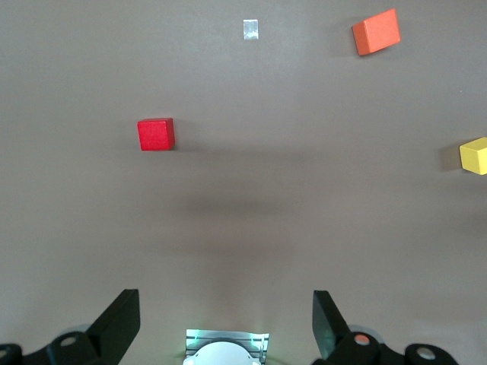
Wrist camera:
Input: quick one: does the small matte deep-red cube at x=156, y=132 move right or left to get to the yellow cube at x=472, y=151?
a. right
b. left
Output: a
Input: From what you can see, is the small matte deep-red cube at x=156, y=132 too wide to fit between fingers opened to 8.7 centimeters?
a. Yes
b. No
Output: b
